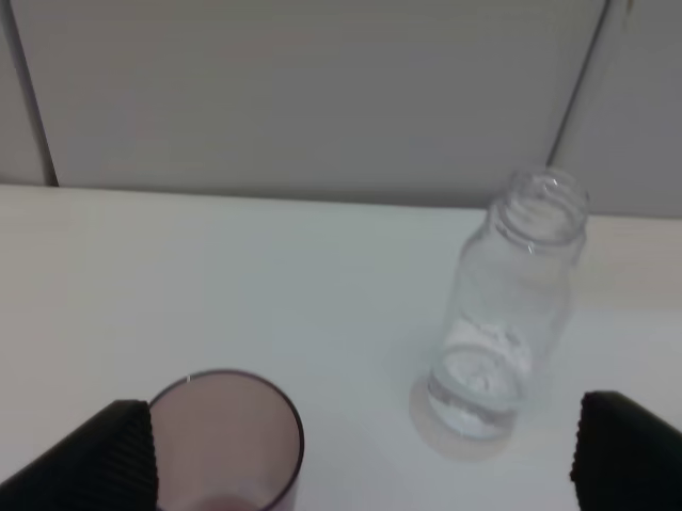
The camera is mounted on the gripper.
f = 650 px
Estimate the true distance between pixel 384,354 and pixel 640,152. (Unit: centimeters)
29.6cm
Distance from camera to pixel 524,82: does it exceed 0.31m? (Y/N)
Y
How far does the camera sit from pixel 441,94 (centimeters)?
51.6cm
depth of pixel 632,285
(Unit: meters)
0.556m
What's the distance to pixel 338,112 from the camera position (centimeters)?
52.3cm
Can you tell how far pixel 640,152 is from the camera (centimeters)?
56.3cm
